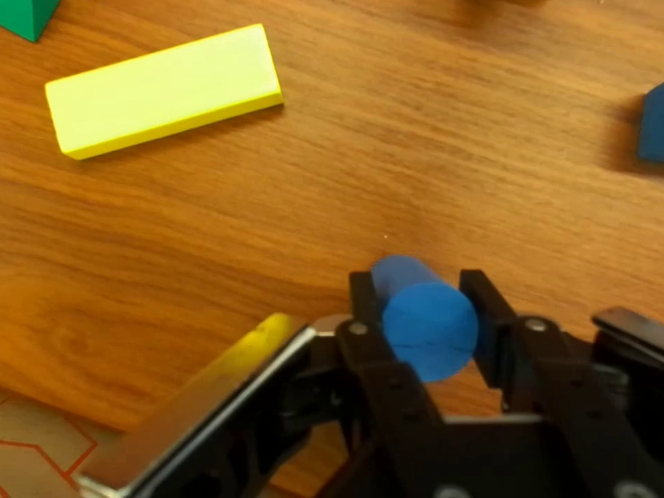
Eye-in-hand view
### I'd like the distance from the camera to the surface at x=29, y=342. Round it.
23 cm.

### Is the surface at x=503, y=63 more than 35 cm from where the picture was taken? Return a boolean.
False

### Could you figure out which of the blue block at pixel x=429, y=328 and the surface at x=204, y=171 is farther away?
The surface at x=204, y=171.

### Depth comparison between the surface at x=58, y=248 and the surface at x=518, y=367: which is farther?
The surface at x=58, y=248.

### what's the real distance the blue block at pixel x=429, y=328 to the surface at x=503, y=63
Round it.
14 cm.

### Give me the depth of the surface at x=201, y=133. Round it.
23 cm.

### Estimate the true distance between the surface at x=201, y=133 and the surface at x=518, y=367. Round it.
17 cm.

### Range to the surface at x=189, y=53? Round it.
21 cm.

